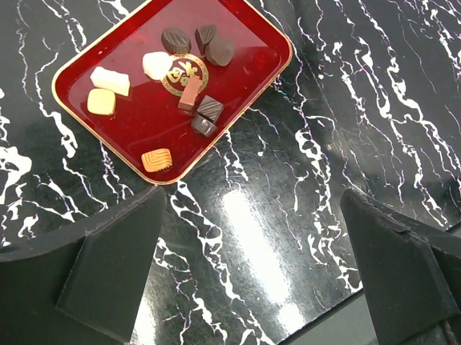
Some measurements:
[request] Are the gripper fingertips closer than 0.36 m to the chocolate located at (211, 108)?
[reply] yes
